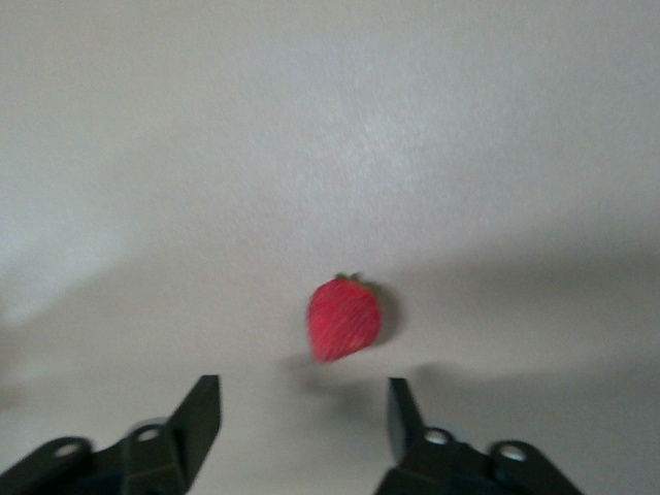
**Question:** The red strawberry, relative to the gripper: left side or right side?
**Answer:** right

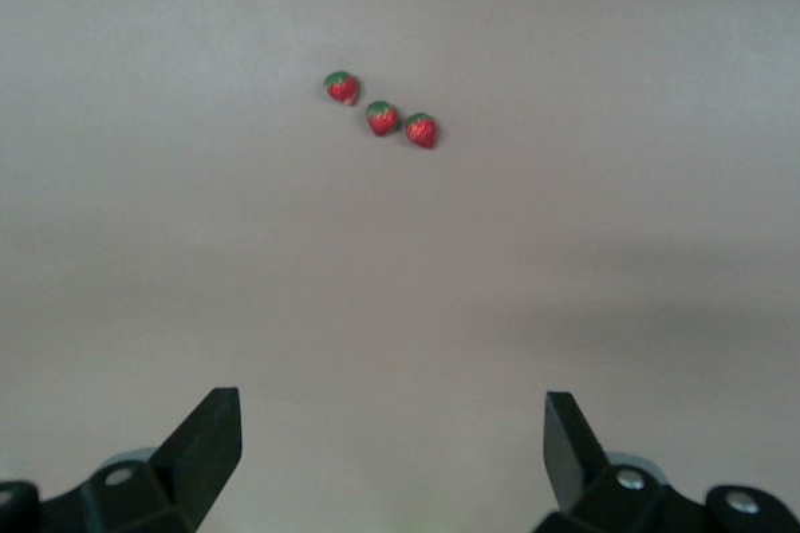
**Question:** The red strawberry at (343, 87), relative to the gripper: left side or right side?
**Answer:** left

